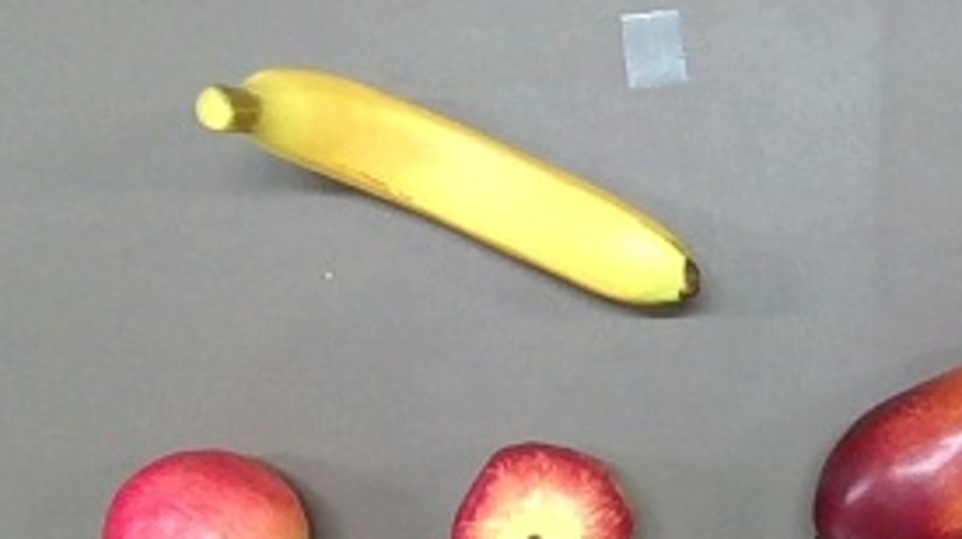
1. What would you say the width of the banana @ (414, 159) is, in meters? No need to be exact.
0.04 meters
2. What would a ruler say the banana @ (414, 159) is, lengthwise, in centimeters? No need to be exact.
18 centimeters
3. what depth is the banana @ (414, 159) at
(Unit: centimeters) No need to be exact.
51 centimeters
